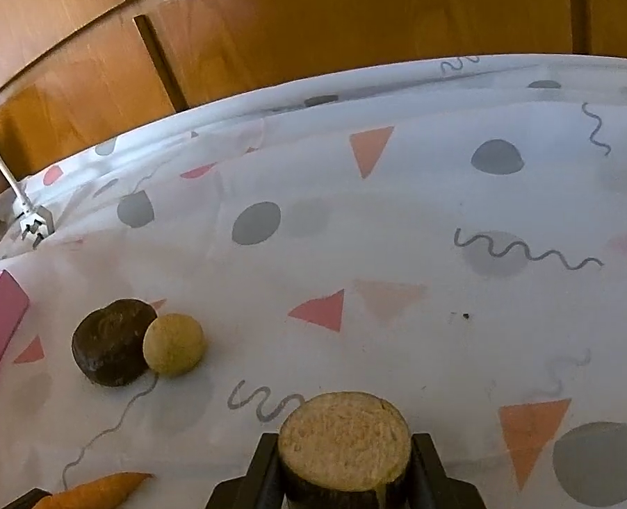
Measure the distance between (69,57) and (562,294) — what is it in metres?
0.486

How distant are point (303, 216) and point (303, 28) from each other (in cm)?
21.4

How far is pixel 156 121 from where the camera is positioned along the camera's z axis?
41.5 centimetres

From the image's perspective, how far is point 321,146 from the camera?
0.241 meters

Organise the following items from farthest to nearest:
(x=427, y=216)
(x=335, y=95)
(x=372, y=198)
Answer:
(x=335, y=95) > (x=372, y=198) > (x=427, y=216)

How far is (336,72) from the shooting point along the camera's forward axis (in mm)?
354

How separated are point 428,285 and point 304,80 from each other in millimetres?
263

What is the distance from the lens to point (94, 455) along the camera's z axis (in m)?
0.143

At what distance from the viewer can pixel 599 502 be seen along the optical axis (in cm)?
8.2

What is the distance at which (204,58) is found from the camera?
371 millimetres

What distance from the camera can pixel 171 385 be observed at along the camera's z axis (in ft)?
0.535

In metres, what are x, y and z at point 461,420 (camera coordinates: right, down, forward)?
(0.045, 0.050, 0.118)

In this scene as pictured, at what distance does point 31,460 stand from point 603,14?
506 mm

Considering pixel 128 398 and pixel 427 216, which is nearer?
pixel 128 398

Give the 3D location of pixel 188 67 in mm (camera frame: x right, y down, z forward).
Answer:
(-122, -187, 378)

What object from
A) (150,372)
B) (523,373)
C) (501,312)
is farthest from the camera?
(150,372)

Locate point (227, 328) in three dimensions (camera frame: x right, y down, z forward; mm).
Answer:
(-37, 31, 180)

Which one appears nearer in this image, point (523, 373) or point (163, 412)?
point (523, 373)

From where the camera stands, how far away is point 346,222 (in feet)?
0.706

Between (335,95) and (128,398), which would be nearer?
(128,398)

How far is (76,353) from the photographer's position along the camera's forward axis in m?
0.168

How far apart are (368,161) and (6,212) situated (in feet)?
1.590

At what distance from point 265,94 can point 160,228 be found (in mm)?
173
